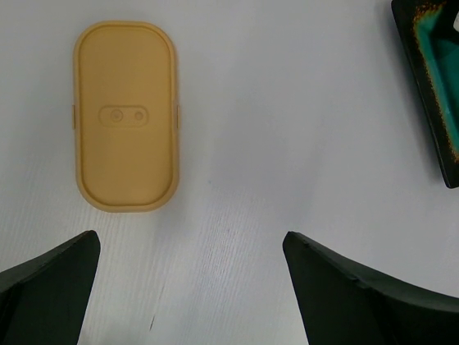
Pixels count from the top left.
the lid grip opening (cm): 10.1
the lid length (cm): 18.6
